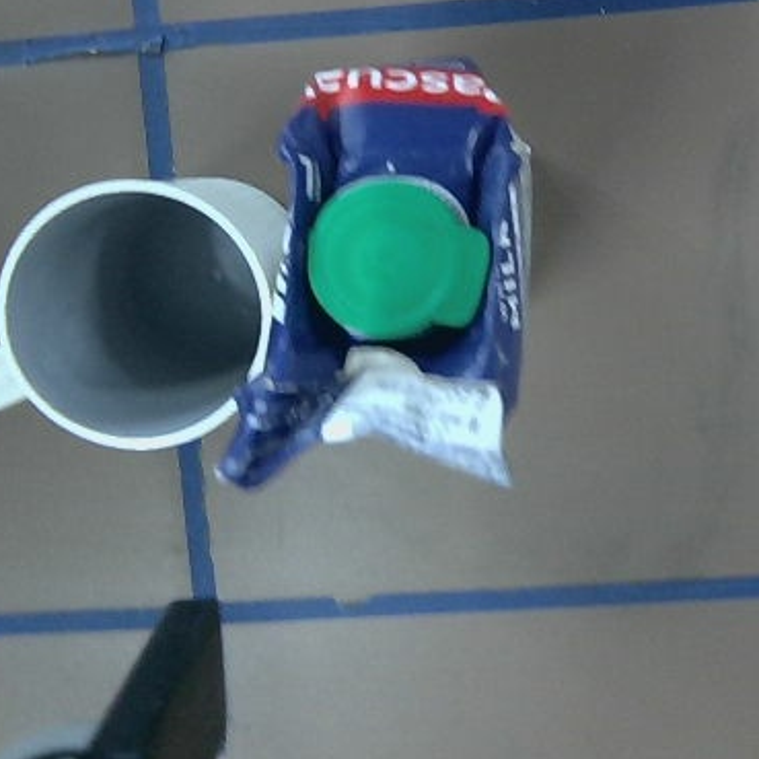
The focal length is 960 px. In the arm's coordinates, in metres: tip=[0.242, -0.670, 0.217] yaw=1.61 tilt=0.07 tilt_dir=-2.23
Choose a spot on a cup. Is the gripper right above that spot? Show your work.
Cup: pixel (132, 311)
Going straight down, the gripper lands at: (496, 376)
Gap right in the image ≈ -0.141 m
Gap up in the image ≈ 0.030 m
Image right, in the arm's axes = (cos(yaw), sin(yaw)) = (cos(1.61), sin(1.61)) = (-0.039, 0.999)
Image up, in the arm's axes = (-sin(yaw), cos(yaw)) = (-0.999, -0.039)
Move = gap right × image right + gap up × image up = -0.141 × (-0.039, 0.999) + 0.030 × (-0.999, -0.039) = (-0.024, -0.142) m
Goal = tip + move = (0.242, -0.670) + (-0.024, -0.142) = (0.218, -0.812) m
Distance to move = √((-0.024)² + (-0.142)²) = 0.144 m
Lined up (within 0.02 m)? 0.144 ≥ 0.02, so no
